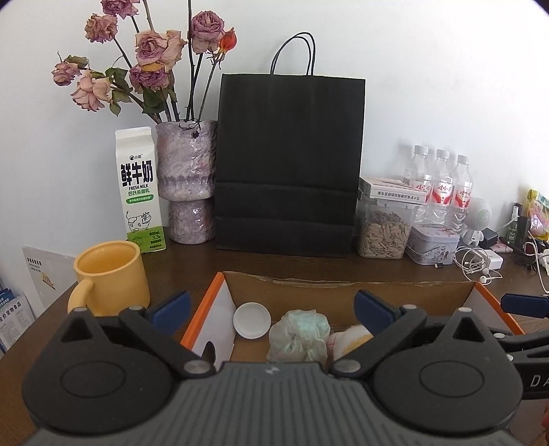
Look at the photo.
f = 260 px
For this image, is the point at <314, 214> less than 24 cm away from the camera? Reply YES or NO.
NO.
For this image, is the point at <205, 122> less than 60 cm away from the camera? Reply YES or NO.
YES.
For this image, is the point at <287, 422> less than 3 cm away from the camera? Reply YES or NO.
NO.
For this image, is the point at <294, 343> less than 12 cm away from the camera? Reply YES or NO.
NO.
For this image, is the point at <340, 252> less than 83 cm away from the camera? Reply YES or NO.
YES.
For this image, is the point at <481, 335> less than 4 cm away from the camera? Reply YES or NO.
NO.
